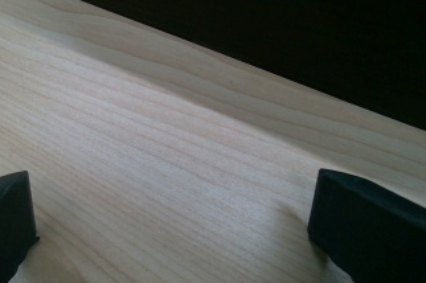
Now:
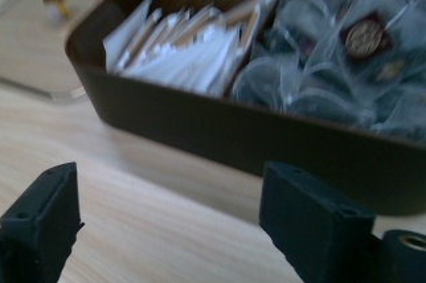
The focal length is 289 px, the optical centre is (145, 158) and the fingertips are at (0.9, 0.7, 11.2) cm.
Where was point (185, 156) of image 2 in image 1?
[176, 41]
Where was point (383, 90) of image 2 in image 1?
out of view
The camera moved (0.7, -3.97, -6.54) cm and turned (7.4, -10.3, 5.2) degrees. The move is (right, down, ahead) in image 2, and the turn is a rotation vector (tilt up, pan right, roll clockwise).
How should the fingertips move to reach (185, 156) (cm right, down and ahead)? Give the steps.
Same point in image 1: (176, 41)
Lens distortion: small
With the camera's turn undone = (176, 41) rotated by (-7.4, 10.3, -5.2) degrees = (218, 75)
Parallax in y = 75 − 156 = -81 px
Pixels from centre = 75 − 158 = -83 px
Depth = (focal length × move down − pixels from centre × move ahead) ÷ parallax = (289 × (-3.97) − (-83) × (-6.54)) ÷ (-81) = (-1147.33 − 542.82) ÷ (-81) = -1690.15 ÷ (-81) = 20.9 cm
Right of the camera = (x − centre x) × depth ÷ focal length = (185 − 145) × 20.9 ÷ 289 = 2.9 cm
Down from the camera = (y − centre y) × depth ÷ focal length = (156 − 158) × 20.9 ÷ 289 = -0.1 cm
From the fingertips = (right, down, depth) − fingertips = (2.9, -0.1, 20.9) − (0.9, 0.7, 11.2) = (2.0, -0.8, 9.7) cm
Between the fingers? no
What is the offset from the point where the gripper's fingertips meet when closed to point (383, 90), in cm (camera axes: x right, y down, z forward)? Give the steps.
Same point in image 1: out of view, so can't triangulate
Depth ≈ 14.6 cm
Right of the camera ≈ 12.2 cm
Down from the camera ≈ -3.5 cm
From the fingertips = (right, down, depth) − fingertips = (12.2, -3.5, 14.6) − (0.9, 0.7, 11.2) = (11.3, -4.2, 3.4) cm
Between the fingers? no
